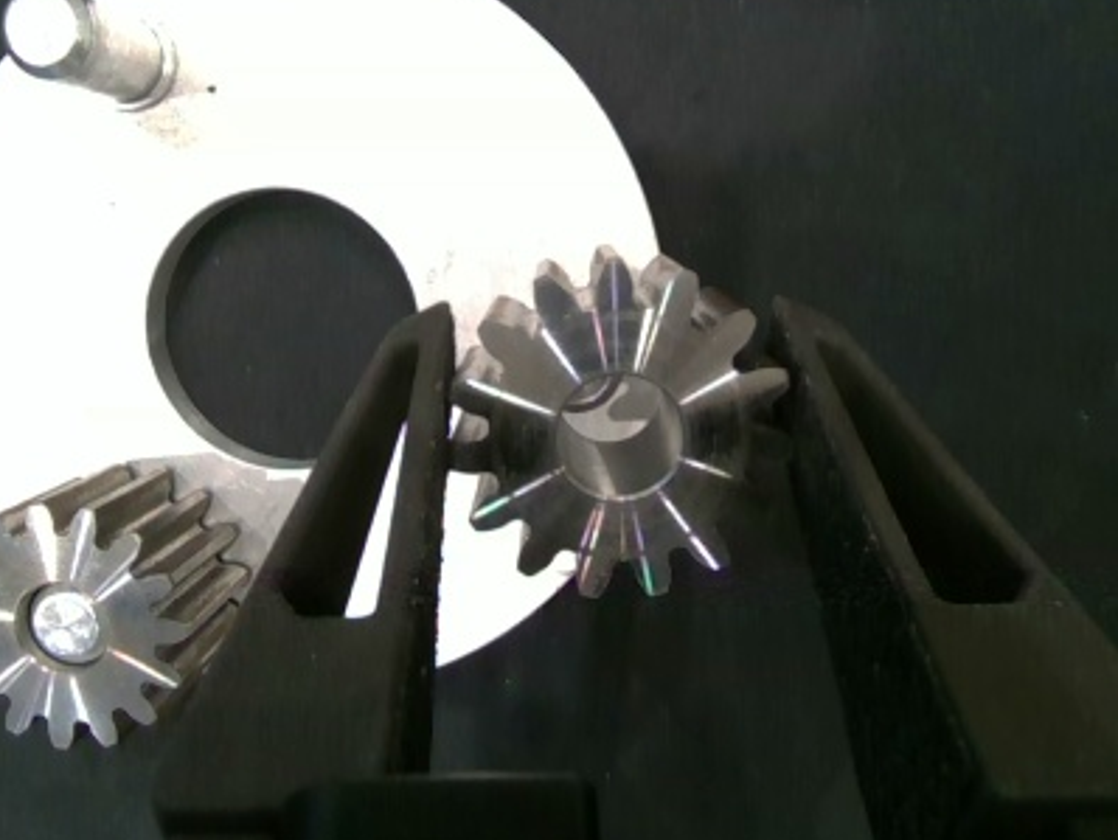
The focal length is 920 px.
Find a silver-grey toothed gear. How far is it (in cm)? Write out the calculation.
Position in the image: (99, 602)
Endpoints: (11, 512), (175, 690)
Apparent span = √((175 - 11)² + (690 - 512)²) = 242 px
Real span ≈ 3.9 cm
Depth = focal length · real span / apparent span = 920 · 3.9 / 242 = 14.8 cm
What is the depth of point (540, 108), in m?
0.155
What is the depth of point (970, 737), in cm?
6.6
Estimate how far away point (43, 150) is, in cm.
16.2
